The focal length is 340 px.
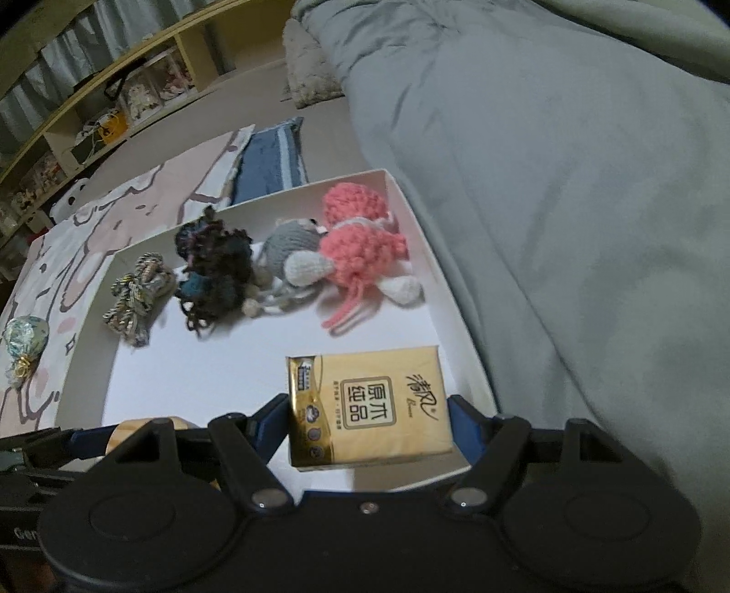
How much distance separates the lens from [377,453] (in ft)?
0.390

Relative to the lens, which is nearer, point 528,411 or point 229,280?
point 528,411

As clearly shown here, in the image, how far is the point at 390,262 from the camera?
10.04 inches

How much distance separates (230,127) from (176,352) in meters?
0.595

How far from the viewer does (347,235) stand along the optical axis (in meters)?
0.237

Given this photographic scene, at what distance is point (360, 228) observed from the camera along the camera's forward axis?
0.239 m

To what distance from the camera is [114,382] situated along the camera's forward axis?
25.0 centimetres

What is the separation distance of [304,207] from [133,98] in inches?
46.73

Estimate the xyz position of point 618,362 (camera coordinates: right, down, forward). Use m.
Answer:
(0.084, 0.016, 0.093)

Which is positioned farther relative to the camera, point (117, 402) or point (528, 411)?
point (117, 402)

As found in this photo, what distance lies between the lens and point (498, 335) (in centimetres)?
16.8

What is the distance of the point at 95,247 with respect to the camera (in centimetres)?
43.7

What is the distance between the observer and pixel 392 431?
123mm

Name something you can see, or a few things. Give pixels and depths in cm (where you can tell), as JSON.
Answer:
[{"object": "small shiny foil-wrapped pouch", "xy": [25, 338]}, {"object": "rectangular golden tissue pack", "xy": [370, 406], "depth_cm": 12.7}]

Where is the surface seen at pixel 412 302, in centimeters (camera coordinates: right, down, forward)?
(3.0, -1.1, 25.7)

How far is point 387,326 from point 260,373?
0.099m

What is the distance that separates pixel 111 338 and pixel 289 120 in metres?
0.493
